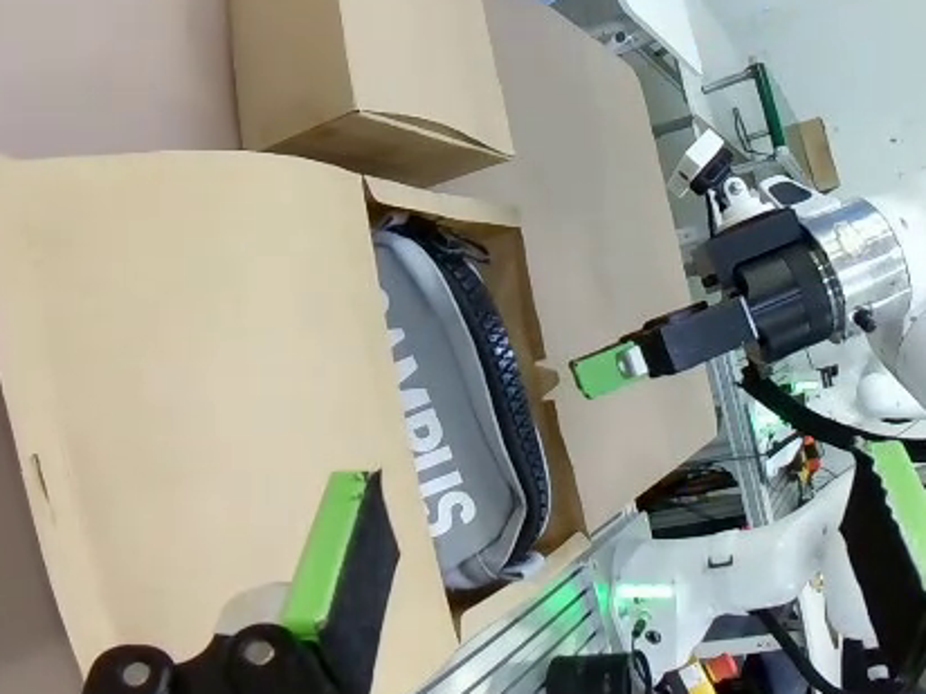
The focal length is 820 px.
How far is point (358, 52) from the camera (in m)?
0.41
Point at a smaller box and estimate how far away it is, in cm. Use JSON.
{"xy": [345, 10], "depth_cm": 41.1}
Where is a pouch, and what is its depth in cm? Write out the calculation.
Location: (450, 436)
Edge pixels: (430, 228), (505, 579)
Size in pixels = √((505 − 430)² + (579 − 228)²) = 359 px
Real size ≈ 20.5 cm
Depth = focal length × real size ÷ size in pixels = 820 × 20.5 ÷ 359 = 46.8 cm
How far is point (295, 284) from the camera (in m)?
0.34
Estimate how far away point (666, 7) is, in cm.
167.4
